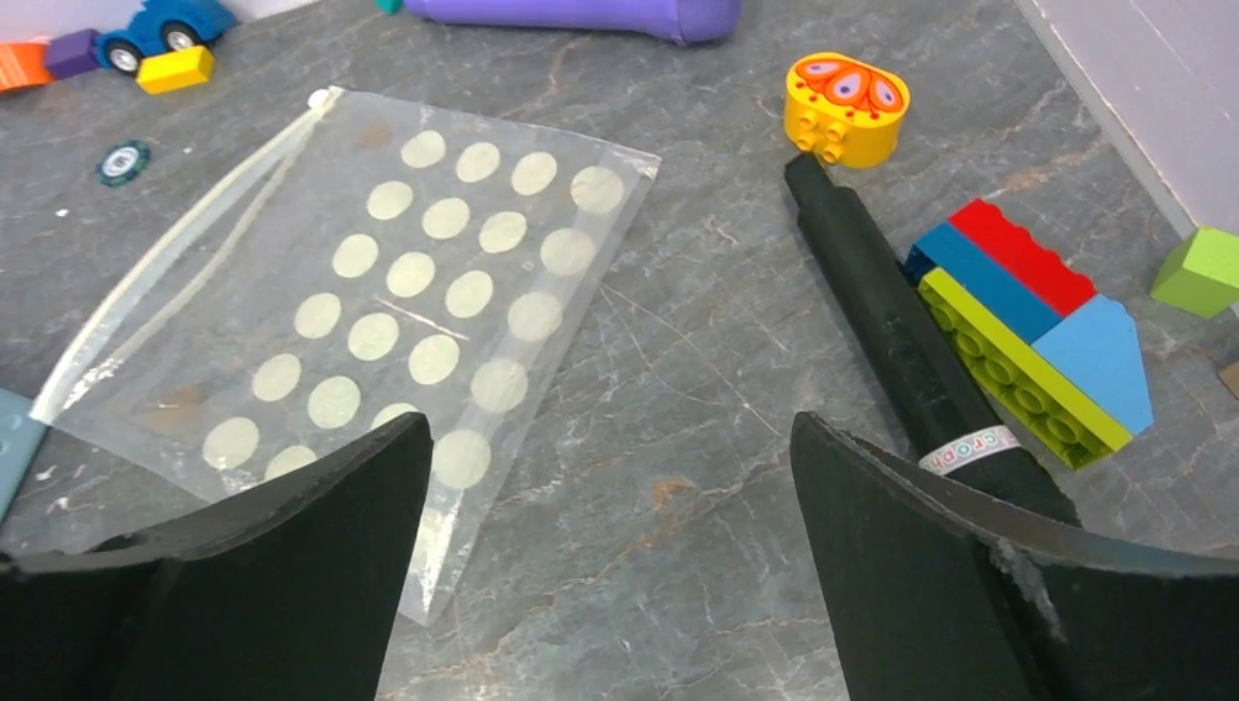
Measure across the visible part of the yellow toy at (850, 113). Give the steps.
Actual size ≈ 5.9 cm
Endpoints: (786, 92), (897, 129)
Apparent size = sqrt((897 - 786)^2 + (129 - 92)^2) = 117 px
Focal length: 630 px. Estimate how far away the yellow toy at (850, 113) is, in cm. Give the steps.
Distance from the camera = focal length * actual size / apparent size = 630 * 5.9 / 117 = 31.8 cm
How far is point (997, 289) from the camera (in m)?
0.26
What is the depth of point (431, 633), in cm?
27.9
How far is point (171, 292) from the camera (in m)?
0.39
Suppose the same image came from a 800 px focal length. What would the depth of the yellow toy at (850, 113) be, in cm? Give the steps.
Distance from the camera = focal length * actual size / apparent size = 800 * 5.9 / 117 = 40.3 cm
